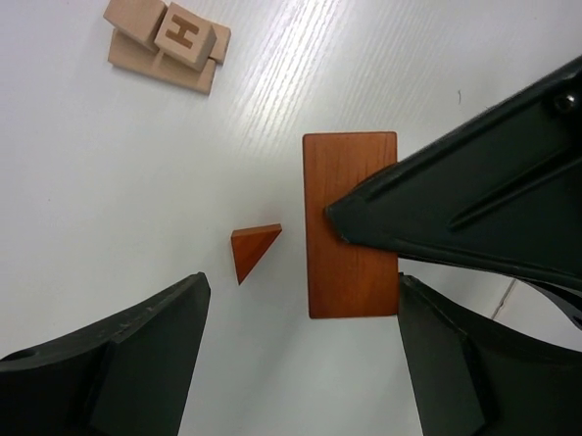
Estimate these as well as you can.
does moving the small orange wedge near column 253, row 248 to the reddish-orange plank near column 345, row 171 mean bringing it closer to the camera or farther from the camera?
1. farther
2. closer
2
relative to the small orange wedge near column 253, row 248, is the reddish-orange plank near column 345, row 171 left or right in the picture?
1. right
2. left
1
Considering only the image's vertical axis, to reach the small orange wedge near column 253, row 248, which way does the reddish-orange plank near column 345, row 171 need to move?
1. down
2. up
1
